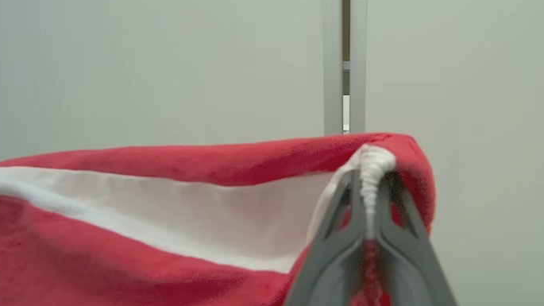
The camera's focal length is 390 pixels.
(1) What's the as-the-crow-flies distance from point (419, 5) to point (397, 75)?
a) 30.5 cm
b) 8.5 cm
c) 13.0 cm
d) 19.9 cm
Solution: c) 13.0 cm
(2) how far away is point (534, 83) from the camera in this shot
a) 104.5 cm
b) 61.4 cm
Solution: b) 61.4 cm
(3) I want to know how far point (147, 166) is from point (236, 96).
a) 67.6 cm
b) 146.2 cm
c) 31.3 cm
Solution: a) 67.6 cm
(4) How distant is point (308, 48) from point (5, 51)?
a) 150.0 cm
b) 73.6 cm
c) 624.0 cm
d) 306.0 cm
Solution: b) 73.6 cm
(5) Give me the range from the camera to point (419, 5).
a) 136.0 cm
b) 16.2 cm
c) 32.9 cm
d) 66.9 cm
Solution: d) 66.9 cm
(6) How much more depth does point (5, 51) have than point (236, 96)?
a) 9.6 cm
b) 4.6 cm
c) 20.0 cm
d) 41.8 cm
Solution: c) 20.0 cm
